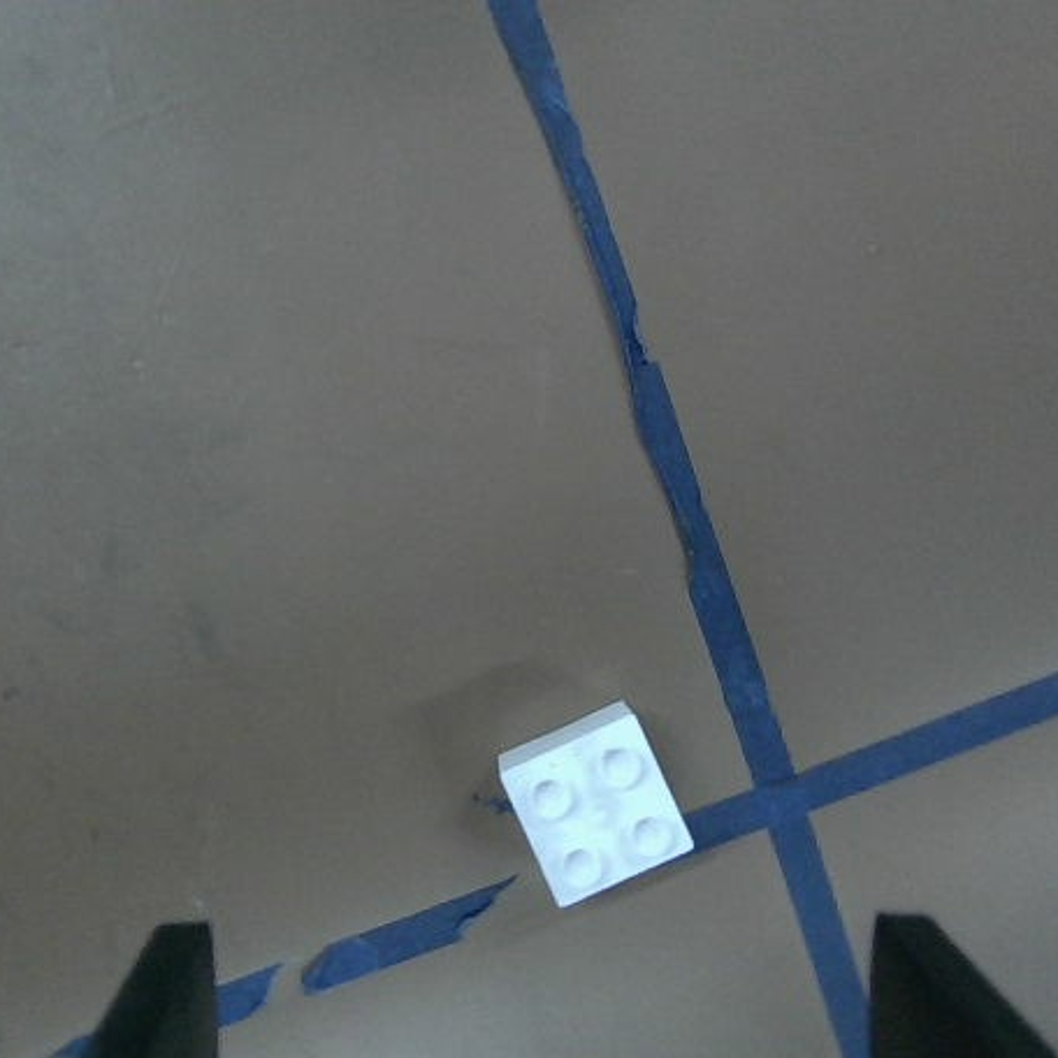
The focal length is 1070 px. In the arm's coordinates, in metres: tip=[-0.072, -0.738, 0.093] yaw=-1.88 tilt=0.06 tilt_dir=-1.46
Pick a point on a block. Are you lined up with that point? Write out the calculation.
Block: pixel (588, 790)
Spot straight below the gripper: (490, 785)
Error right in the image ≈ 0.018 m
Error up in the image ≈ 0.005 m
Image right, in the arm's axes = (cos(yaw), sin(yaw)) = (cos(-1.88), sin(-1.88)) = (-0.304, -0.953)
Image up, in the arm's axes = (-sin(yaw), cos(yaw)) = (0.953, -0.304)
Move = error right * image right + error up * image up = 0.018 * (-0.304, -0.953) + 0.005 * (0.953, -0.304) = (-0.001, -0.019) m
Target = tip + move = (-0.072, -0.738) + (-0.001, -0.019) = (-0.073, -0.757) m
Distance to move = sqrt((-0.001)^2 + (-0.019)^2) = 0.019 m
Lined up (within 0.02 m)? 0.019 < 0.02, so yes
